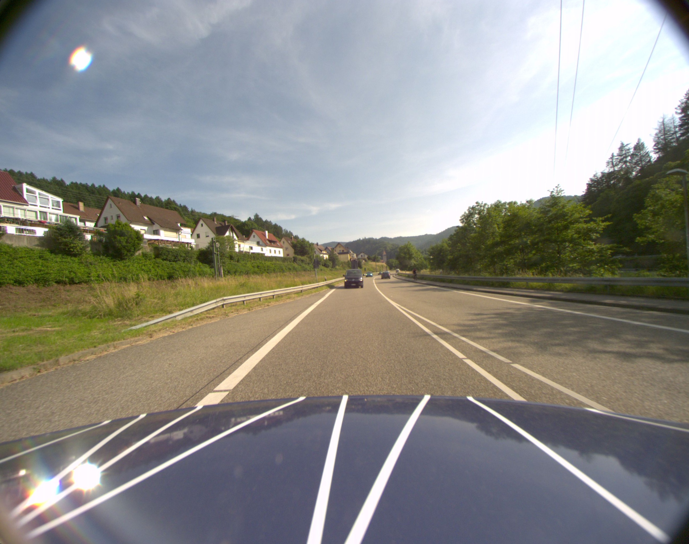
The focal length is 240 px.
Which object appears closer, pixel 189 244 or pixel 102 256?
pixel 102 256

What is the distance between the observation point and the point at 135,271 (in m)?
29.1

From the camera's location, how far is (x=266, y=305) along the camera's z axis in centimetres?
1257

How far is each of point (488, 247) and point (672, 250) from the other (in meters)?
14.1

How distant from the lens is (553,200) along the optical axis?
66.6ft

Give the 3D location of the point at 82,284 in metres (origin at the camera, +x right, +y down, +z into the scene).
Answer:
(-25.03, 0.92, 23.03)

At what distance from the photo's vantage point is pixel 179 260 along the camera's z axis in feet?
123

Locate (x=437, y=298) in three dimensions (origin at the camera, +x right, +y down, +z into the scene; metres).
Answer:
(5.40, 1.40, 14.33)

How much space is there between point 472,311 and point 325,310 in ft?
20.2

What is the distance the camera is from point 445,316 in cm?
885

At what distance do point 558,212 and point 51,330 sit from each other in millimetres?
28251

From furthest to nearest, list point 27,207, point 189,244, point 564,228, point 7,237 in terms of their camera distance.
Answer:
point 189,244 → point 27,207 → point 7,237 → point 564,228

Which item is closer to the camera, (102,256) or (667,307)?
(667,307)

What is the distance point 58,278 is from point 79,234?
714 cm

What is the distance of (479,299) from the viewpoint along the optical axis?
43.0ft

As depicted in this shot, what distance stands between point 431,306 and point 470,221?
3029 centimetres

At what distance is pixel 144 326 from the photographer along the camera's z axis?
768cm

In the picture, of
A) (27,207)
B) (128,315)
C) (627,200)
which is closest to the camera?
(128,315)

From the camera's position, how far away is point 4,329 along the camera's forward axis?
6916 mm

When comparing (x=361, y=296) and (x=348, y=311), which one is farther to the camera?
(x=361, y=296)

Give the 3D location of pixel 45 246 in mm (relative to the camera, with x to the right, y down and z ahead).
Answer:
(-30862, -2856, 24819)

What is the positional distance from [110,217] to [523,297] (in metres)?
62.1

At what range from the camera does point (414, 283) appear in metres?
28.4
